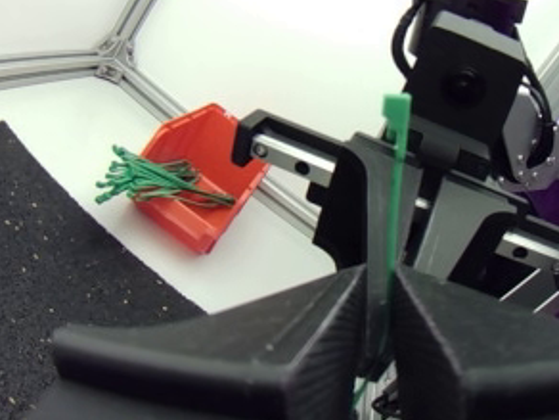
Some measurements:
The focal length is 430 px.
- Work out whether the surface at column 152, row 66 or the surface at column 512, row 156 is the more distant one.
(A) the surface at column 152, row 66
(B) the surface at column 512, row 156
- A
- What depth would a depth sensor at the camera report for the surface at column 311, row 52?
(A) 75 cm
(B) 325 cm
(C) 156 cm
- A
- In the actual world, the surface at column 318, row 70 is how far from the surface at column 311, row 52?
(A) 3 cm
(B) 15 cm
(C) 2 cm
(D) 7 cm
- A
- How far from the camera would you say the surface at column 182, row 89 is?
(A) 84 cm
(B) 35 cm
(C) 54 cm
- A
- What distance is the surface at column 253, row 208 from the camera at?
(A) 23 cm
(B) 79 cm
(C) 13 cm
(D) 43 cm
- B
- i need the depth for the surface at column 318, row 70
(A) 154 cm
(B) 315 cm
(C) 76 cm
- C
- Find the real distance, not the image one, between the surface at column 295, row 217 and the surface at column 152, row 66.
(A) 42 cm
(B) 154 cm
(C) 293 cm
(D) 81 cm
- A
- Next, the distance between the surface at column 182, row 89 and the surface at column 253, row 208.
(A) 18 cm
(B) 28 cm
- B
